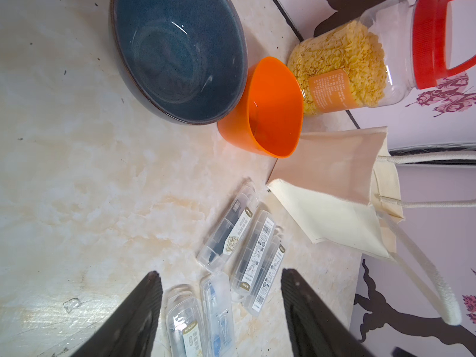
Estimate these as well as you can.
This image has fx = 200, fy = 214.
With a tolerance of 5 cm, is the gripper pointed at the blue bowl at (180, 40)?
no
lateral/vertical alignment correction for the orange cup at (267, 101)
right: 7.6 cm, then up: 3.9 cm
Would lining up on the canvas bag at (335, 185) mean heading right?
yes
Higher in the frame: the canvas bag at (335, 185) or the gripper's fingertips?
the canvas bag at (335, 185)
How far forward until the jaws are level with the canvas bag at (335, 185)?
18.2 cm
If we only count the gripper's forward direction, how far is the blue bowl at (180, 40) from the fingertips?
21.0 cm
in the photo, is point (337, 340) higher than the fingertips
no
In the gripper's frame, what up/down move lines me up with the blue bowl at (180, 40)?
up: 11.1 cm
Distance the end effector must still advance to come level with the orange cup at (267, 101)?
26.3 cm
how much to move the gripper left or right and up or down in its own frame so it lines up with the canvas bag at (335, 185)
right: 16.4 cm, then down: 5.6 cm
